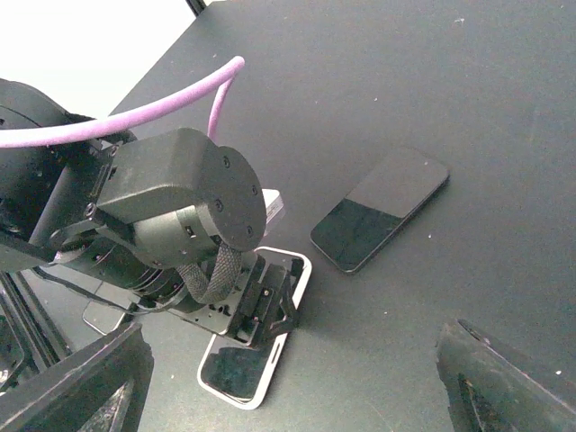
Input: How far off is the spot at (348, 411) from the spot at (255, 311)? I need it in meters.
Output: ~0.114 m
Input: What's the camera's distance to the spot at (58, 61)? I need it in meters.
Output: ~0.722 m
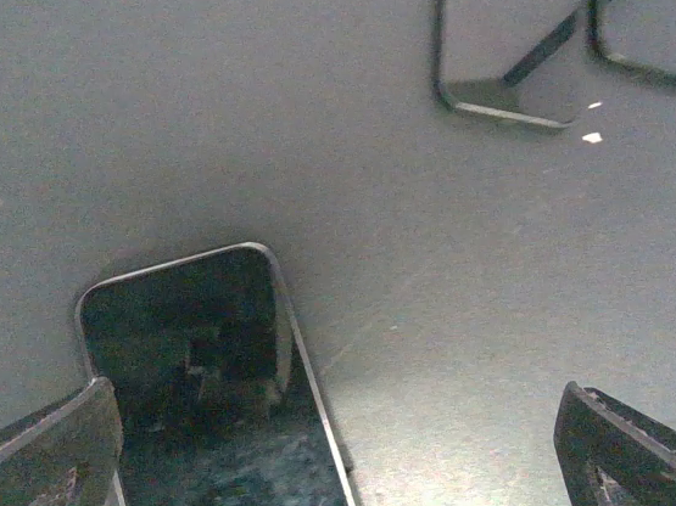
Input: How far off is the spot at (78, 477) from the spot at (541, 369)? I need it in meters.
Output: ~0.177 m
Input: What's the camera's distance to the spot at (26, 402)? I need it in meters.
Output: ~0.160 m
